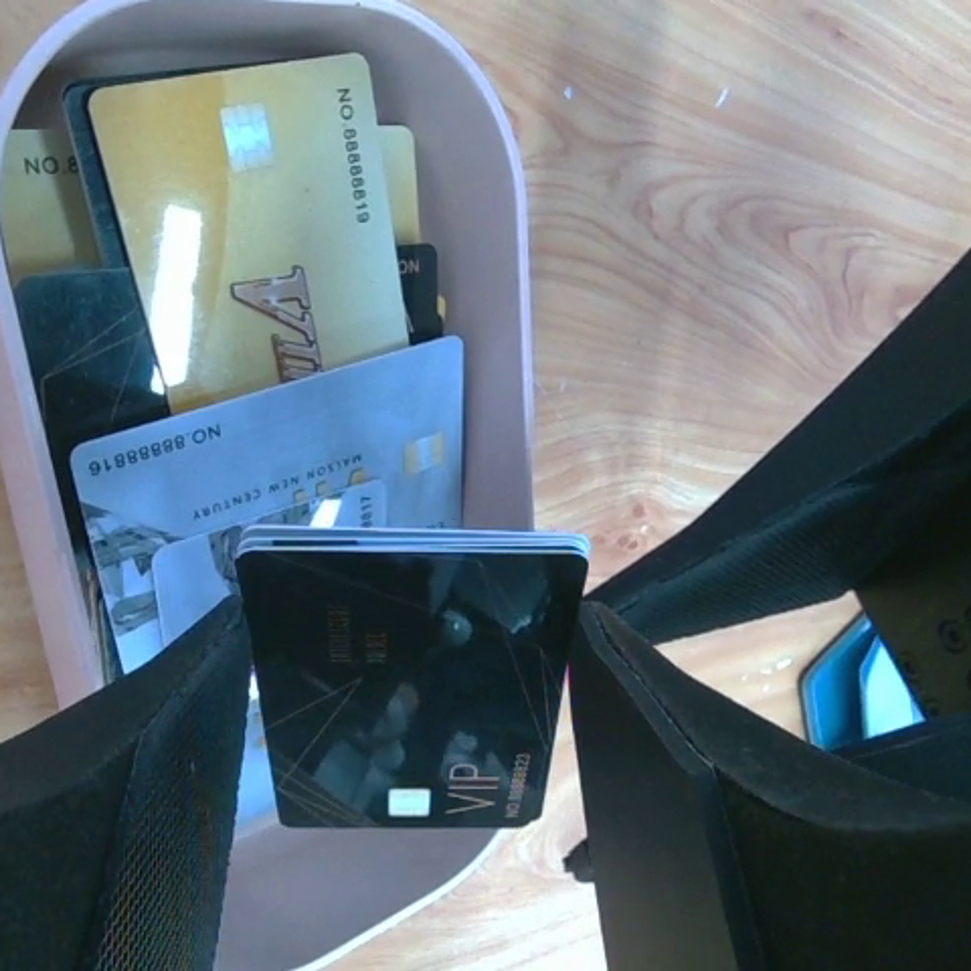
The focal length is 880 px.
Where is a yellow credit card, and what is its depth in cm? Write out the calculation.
Location: (241, 150)
Edges: (223, 72), (299, 376)
Apparent size = sqrt((299 - 223)^2 + (376 - 72)^2) = 313 px
Actual size ≈ 5.6 cm
Depth = focal length * actual size / apparent size = 880 * 5.6 / 313 = 15.7 cm
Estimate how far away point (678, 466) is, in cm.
29.1
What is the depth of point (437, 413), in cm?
19.5
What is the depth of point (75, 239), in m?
0.149
